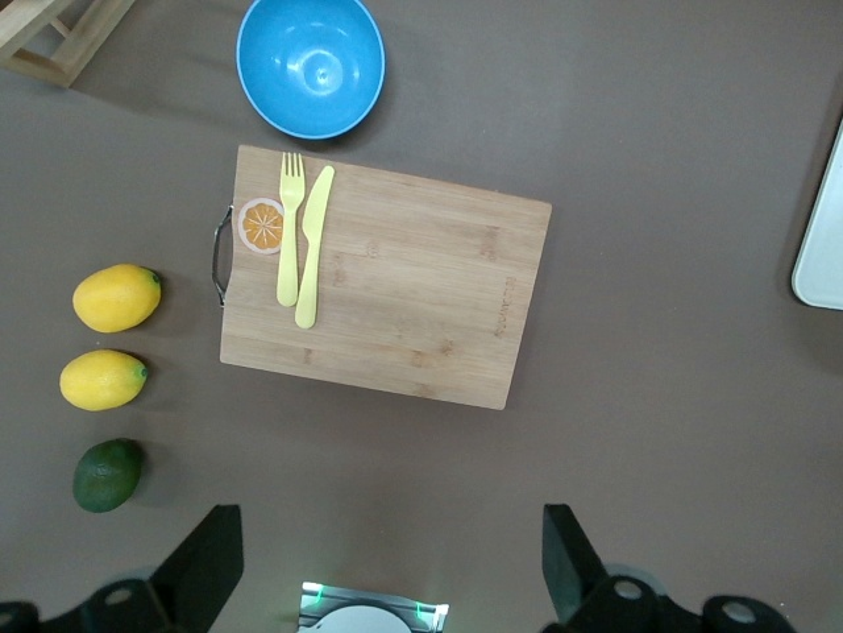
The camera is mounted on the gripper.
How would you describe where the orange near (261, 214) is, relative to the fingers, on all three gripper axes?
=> Left: 159 mm; up: 141 mm; forward: 371 mm.
